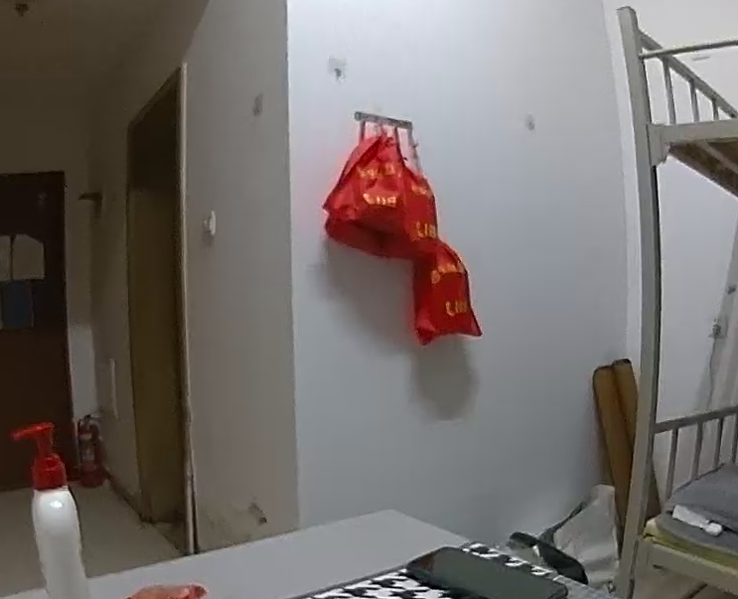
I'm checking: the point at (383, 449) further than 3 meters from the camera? no
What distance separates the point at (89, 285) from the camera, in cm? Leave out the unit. 367.7
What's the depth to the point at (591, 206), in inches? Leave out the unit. 92.9
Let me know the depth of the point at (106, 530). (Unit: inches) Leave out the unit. 103.9
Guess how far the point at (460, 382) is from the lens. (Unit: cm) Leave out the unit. 189.8
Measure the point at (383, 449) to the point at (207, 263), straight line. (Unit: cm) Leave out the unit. 87.5
